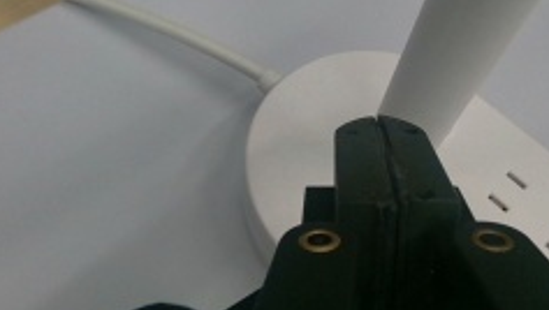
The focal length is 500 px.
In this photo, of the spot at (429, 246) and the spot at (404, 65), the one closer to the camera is the spot at (429, 246).
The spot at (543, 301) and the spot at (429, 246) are 2.1 cm apart.
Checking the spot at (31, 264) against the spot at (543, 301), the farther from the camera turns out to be the spot at (31, 264).
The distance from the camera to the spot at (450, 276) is 7.3 cm.
